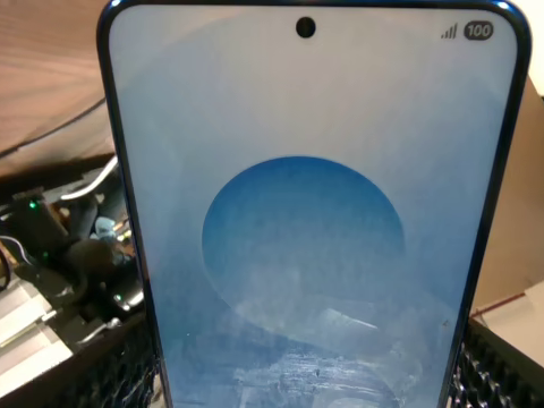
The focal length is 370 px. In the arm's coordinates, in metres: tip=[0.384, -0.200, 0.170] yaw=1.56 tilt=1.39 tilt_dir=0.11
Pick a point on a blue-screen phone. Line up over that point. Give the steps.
Blue-screen phone: at (305, 227)
Going straight down, the gripper lands at: (304, 334)
Gap right in the picture ≈ 0.019 m
Gap up in the picture ≈ 0.011 m
Picture right, in the arm's axes = (cos(yaw), sin(yaw)) = (cos(1.56), sin(1.56)) = (0.011, 1.000)
Picture up, in the arm's axes = (-sin(yaw), cos(yaw)) = (-1.000, 0.011)
Move = gap right × picture right + gap up × picture up = 0.019 × (0.011, 1.000) + 0.011 × (-1.000, 0.011) = (-0.011, 0.019) m
Target = tip + move = (0.384, -0.200) + (-0.011, 0.019) = (0.373, -0.181) m
Distance to move = √((-0.011)² + 0.019²) = 0.022 m
Lined up before moving (within 0.02 m)? 0.022 ≥ 0.02, so no
